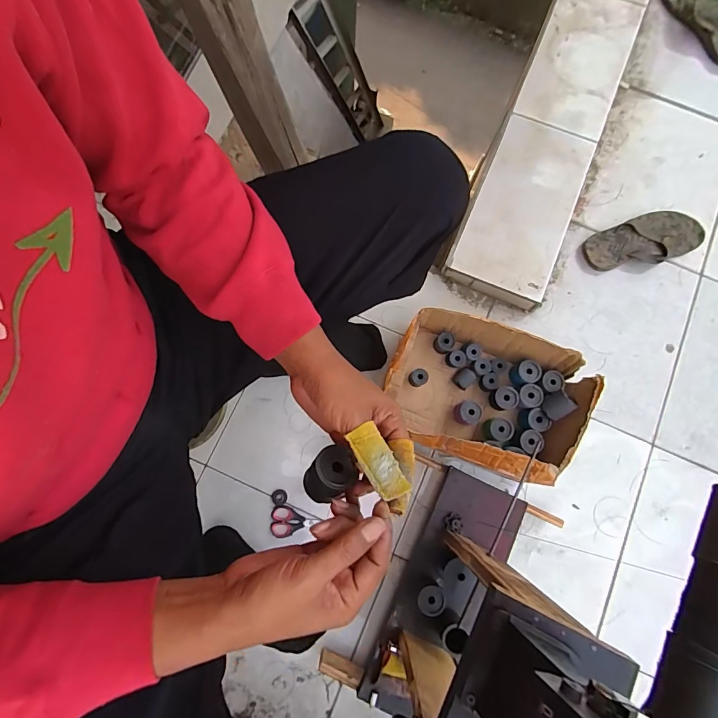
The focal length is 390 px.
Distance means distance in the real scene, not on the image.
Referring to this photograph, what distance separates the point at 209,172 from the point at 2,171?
0.576 ft

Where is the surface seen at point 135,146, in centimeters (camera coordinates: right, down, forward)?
(-16.2, -15.5, 28.6)

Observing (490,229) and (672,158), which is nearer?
(490,229)

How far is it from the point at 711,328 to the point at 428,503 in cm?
72.1

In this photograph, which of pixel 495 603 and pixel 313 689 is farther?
pixel 313 689

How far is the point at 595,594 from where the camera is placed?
73.3cm

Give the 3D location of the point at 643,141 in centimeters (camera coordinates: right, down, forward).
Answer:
(67.4, -51.5, 93.2)

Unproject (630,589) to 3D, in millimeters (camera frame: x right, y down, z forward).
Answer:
(512, 434, 742)

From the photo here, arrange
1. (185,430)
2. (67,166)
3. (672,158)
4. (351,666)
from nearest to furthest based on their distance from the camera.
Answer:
(67,166)
(185,430)
(351,666)
(672,158)

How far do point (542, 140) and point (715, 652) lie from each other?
3.149ft

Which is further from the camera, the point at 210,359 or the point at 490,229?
the point at 490,229

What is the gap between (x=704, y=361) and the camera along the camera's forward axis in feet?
2.758

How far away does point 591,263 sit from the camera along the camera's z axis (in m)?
0.863

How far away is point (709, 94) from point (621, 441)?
36.74 inches

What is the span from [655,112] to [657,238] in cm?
34.7

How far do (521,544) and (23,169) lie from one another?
0.870 meters

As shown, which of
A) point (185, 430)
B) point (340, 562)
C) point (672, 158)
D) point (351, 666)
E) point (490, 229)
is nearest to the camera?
point (340, 562)

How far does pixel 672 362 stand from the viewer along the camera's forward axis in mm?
834

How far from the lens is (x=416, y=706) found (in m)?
0.475

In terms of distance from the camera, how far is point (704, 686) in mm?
216

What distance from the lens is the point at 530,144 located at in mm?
885

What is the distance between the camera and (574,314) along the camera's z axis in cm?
84.3

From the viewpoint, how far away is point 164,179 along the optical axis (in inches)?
13.30
